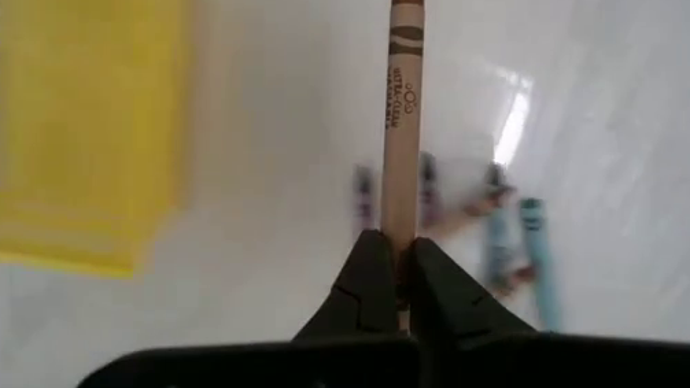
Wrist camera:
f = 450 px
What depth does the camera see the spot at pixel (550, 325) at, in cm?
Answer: 26.5 centimetres
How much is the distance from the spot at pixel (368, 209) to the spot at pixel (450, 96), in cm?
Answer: 8.3 centimetres
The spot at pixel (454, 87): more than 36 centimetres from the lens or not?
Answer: nope
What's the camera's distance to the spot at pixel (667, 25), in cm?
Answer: 24.5 centimetres
